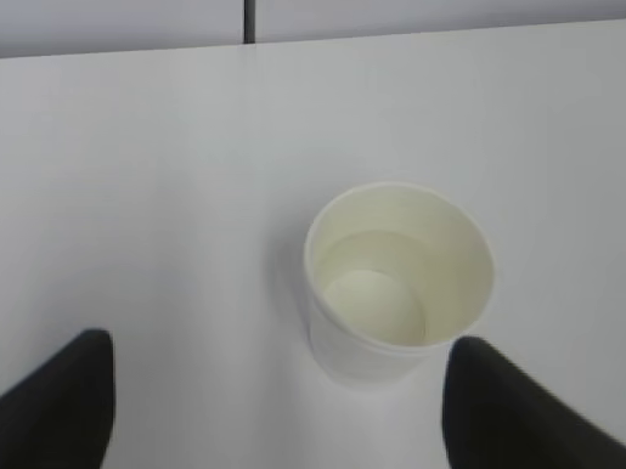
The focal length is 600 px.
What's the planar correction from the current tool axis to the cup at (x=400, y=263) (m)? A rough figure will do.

right by 0.06 meters, then down by 0.06 meters

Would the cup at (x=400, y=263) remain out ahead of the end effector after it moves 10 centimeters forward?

yes

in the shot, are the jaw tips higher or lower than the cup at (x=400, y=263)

lower

